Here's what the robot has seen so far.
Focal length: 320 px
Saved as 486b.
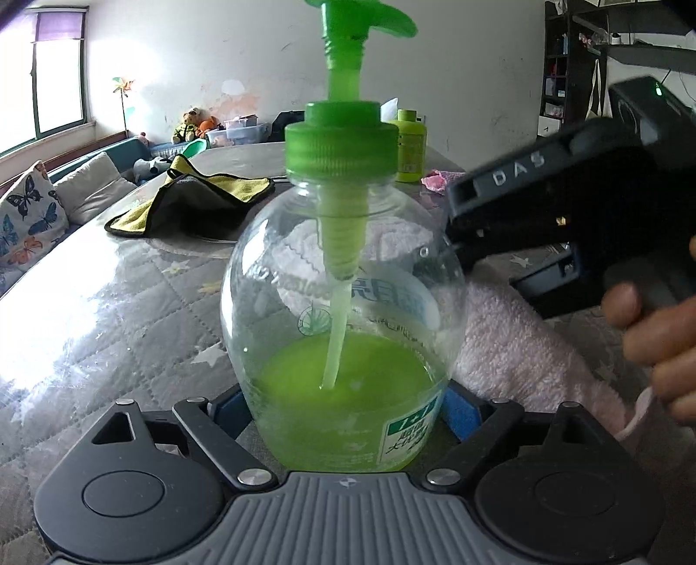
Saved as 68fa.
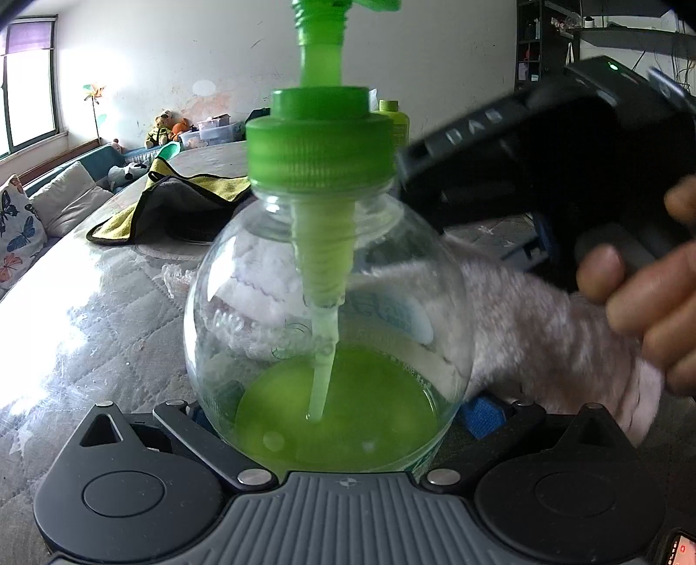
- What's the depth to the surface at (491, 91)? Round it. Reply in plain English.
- It's about 203 centimetres away.
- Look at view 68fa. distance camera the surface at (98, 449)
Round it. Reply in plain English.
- That's 6 centimetres.
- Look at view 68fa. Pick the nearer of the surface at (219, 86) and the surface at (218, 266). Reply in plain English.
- Going with the surface at (218, 266).
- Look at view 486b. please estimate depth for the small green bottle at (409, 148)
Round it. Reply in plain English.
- It's roughly 46 centimetres from the lens.
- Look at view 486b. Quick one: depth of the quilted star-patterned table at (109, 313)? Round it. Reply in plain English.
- I'd say 21 centimetres.
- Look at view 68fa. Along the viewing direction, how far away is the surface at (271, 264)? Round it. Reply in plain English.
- Looks like 8 centimetres.
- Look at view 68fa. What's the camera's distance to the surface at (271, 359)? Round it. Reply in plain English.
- Depth: 8 centimetres.
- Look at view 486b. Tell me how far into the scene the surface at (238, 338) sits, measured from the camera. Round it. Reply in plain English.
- That's 9 centimetres.
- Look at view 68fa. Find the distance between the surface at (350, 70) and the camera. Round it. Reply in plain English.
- Approximately 194 centimetres.
